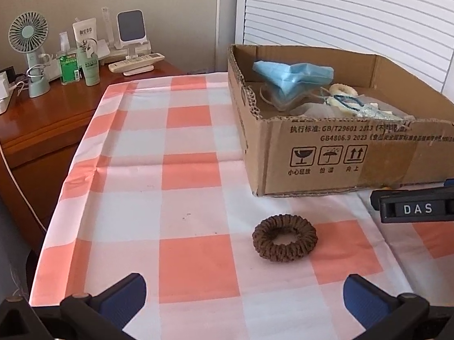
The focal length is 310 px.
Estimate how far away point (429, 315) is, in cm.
7.8
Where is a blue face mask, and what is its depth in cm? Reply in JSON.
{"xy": [290, 80], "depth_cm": 32.3}
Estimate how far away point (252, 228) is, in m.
0.24
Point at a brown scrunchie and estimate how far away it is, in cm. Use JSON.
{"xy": [281, 224], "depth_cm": 23.1}
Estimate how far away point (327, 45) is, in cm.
68.5
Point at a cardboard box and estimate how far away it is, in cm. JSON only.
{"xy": [292, 155], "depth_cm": 23.7}
